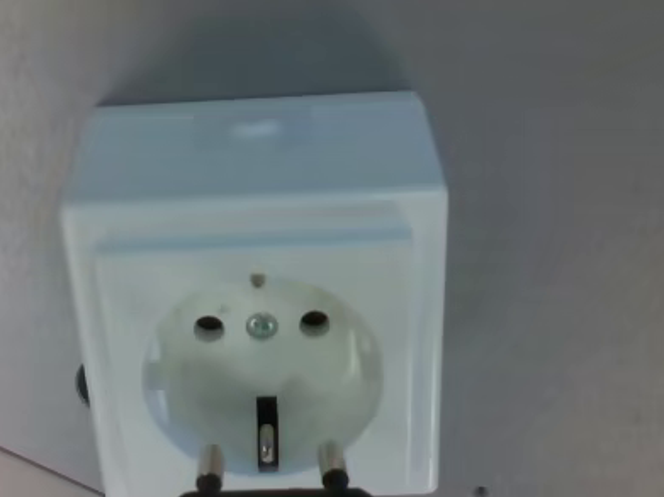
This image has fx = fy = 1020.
range to the surface at [518, 384]:
232 millimeters
depth to the surface at [525, 34]:
197 millimeters
straight-line distance the surface at [112, 489] to the surface at [602, 14]:
122 millimeters
